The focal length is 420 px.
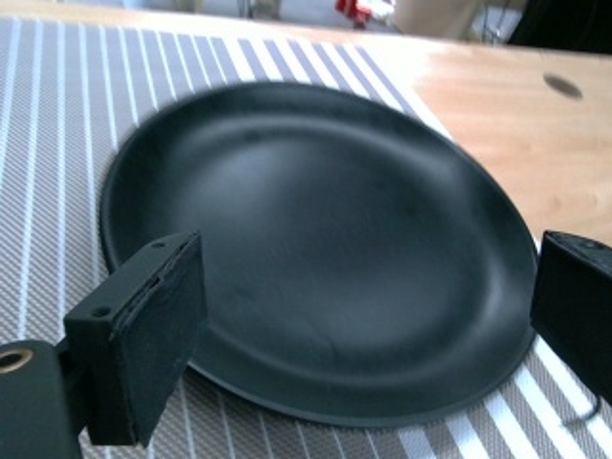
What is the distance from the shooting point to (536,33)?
54.94 inches

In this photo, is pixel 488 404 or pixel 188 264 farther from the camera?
pixel 488 404

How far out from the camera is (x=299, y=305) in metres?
0.184

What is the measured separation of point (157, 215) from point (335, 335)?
0.096 m

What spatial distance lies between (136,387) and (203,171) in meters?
0.166

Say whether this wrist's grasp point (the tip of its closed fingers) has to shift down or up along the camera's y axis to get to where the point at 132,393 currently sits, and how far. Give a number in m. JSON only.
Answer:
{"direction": "down", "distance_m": 0.017}

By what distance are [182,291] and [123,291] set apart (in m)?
0.014

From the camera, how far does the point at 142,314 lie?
0.066 metres

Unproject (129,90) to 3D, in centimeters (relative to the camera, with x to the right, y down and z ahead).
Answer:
(-11.2, -8.8, 27.0)

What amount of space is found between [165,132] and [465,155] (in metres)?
0.177

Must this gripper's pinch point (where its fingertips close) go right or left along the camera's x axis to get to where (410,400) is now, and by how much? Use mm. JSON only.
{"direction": "right", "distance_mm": 21}

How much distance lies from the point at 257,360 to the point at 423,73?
13.13 inches

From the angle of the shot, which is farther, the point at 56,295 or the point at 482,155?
the point at 482,155

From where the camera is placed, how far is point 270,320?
0.176 metres

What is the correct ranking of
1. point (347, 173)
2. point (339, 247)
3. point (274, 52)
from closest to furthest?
1. point (339, 247)
2. point (347, 173)
3. point (274, 52)

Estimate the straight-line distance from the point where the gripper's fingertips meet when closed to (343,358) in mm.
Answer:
74

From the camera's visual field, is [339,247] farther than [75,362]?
Yes

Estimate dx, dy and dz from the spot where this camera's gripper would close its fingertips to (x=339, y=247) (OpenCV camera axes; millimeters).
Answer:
(1, 2, 100)

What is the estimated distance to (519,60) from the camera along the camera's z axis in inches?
18.68

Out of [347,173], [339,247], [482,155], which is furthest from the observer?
[482,155]

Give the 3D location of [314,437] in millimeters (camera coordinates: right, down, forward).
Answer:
(3, 78, 156)

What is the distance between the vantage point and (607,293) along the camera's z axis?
0.215 feet

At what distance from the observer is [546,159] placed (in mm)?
334

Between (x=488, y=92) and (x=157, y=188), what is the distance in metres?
0.338

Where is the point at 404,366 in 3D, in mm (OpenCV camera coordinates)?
(41, 57, 170)

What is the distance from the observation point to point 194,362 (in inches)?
5.39

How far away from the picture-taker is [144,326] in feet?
0.219
